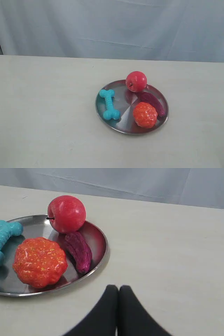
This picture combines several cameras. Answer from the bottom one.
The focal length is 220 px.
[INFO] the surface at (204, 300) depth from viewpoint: 0.36 meters.
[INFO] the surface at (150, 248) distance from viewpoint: 0.47 meters.
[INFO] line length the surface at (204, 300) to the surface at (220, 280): 0.07 meters.
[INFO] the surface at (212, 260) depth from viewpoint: 0.45 meters.
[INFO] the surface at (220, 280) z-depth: 0.40 meters.
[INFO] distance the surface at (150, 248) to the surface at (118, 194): 0.63 meters.
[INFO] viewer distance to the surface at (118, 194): 1.04 meters.
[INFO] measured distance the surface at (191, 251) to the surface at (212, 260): 0.04 meters.
